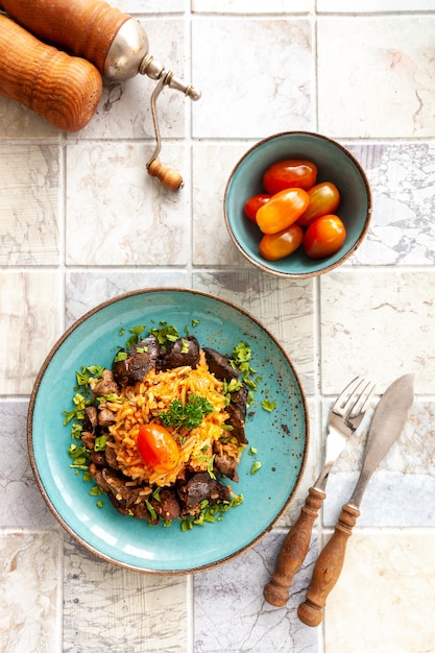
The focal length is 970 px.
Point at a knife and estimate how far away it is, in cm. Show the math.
Position in the image: (349, 511)
Endpoints: (306, 624), (410, 373)
Size in pixels = sqrt((410 - 306)^2 + (624 - 373)^2) = 272 px
Real size ≈ 21.6 cm
Depth = focal length * real size / size in pixels = 970 * 21.6 / 272 = 77.0 cm
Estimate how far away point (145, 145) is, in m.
0.789
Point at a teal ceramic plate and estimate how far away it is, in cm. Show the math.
Position in the image: (261, 435)
Endpoints: (113, 299), (223, 560)
Size in pixels = sqrt((223 - 113)^2 + (560 - 299)^2) = 283 px
Real size ≈ 22.0 cm
Depth = focal length * real size / size in pixels = 970 * 22.0 / 283 = 75.4 cm
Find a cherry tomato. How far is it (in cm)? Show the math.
Position in the image: (282, 210)
Endpoints: (259, 226), (306, 192)
Size in pixels = sqrt((306 - 259)^2 + (226 - 192)^2) = 58 px
Real size ≈ 4.3 cm
Depth = focal length * real size / size in pixels = 970 * 4.3 / 58 = 71.9 cm
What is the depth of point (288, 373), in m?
0.755
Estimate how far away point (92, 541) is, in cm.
75.0
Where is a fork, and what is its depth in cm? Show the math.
Position in the image: (315, 498)
Endpoints: (271, 604), (363, 379)
Size in pixels = sqrt((363 - 271)^2 + (604 - 379)^2) = 243 px
Real size ≈ 19.3 cm
Depth = focal length * real size / size in pixels = 970 * 19.3 / 243 = 77.0 cm
